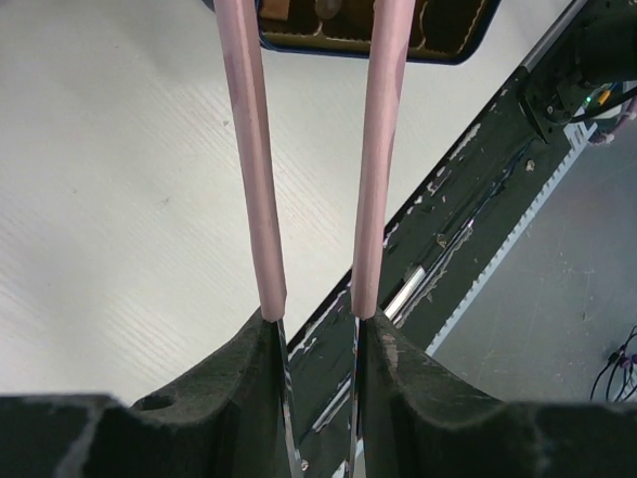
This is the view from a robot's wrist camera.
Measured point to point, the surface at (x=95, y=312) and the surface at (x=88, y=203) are 6.9 cm apart.
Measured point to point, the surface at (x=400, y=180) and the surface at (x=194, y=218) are 17.4 cm apart.
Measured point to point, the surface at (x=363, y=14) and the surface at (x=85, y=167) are 19.6 cm apart.
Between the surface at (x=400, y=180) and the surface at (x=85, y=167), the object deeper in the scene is the surface at (x=400, y=180).
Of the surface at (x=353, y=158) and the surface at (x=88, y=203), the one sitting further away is the surface at (x=353, y=158).
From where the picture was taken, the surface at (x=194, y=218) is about 31.5 cm away.
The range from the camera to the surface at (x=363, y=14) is 29.9 cm.
